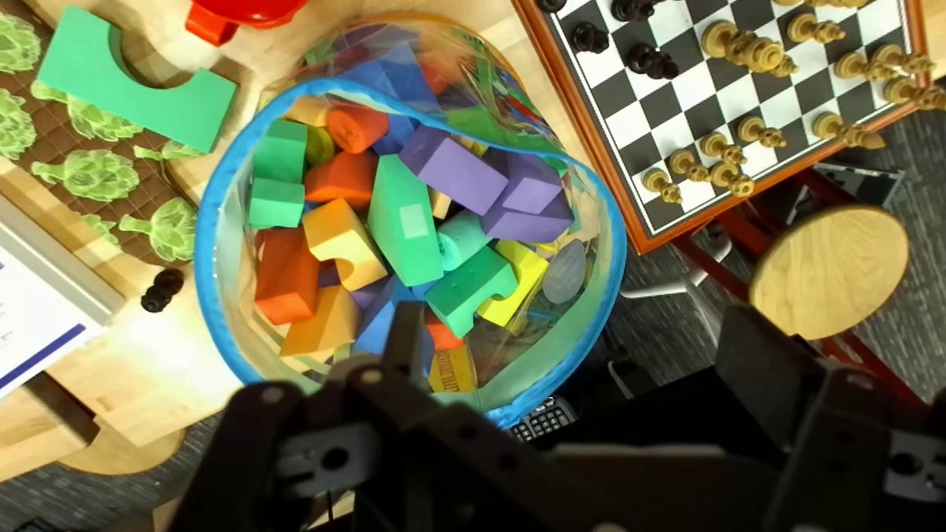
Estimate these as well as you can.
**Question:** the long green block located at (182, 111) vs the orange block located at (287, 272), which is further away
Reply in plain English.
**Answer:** Ranking the long green block located at (182, 111) and the orange block located at (287, 272) by depth, the farther comes out as the long green block.

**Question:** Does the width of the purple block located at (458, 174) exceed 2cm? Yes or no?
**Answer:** Yes

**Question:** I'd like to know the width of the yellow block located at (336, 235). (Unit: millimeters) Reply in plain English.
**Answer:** To grasp the yellow block located at (336, 235), the gripper must open about 42mm.

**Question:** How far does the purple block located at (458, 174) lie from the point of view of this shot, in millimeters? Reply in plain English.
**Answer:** The purple block located at (458, 174) lies at roughly 402mm from the camera.

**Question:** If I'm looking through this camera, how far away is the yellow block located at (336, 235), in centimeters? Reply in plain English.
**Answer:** From the viewpoint of this photo, the yellow block located at (336, 235) is 41.5cm away.

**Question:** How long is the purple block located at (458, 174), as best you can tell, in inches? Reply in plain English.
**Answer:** The real-world length of the purple block located at (458, 174) comes to approximately 3.2in.

